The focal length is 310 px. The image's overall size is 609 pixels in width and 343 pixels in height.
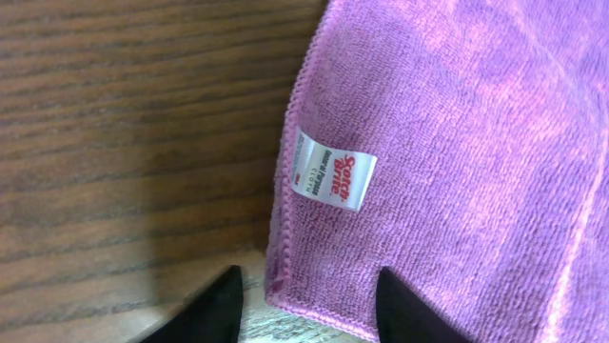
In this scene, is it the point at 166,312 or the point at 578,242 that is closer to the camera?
the point at 166,312

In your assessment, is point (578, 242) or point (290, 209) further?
point (578, 242)

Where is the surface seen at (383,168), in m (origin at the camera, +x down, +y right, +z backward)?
(-0.002, 0.030, -0.121)

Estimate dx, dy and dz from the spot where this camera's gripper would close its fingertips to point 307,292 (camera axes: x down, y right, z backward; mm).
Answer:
(12, 1, -21)

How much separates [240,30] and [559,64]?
14.0 centimetres

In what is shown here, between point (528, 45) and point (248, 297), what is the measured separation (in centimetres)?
15.8

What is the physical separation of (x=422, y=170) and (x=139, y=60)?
0.112 metres

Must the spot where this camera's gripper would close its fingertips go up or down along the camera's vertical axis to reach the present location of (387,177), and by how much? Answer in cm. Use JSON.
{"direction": "up", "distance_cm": 3.2}

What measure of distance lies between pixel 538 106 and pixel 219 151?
136 mm

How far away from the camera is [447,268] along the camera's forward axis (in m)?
0.127

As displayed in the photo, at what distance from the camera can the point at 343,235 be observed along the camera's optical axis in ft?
0.388

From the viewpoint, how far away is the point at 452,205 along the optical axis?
0.416ft

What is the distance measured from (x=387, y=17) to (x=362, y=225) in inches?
3.23

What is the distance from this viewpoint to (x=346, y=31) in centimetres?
11.8

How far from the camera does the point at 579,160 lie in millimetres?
137

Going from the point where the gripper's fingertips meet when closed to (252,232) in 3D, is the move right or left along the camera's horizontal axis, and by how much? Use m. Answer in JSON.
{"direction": "left", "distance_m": 0.019}

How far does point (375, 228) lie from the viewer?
0.121 meters

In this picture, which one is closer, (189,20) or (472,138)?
(189,20)

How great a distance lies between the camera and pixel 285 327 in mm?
117

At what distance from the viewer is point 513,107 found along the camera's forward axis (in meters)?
0.132

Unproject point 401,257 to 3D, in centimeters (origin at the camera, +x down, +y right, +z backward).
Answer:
(3.4, 3.7, -12.2)

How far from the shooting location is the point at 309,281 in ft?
0.381

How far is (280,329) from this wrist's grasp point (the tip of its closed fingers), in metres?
0.035

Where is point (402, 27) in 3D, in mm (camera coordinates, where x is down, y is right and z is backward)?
(-58, 38, -123)

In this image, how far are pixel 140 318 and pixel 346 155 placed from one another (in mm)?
93
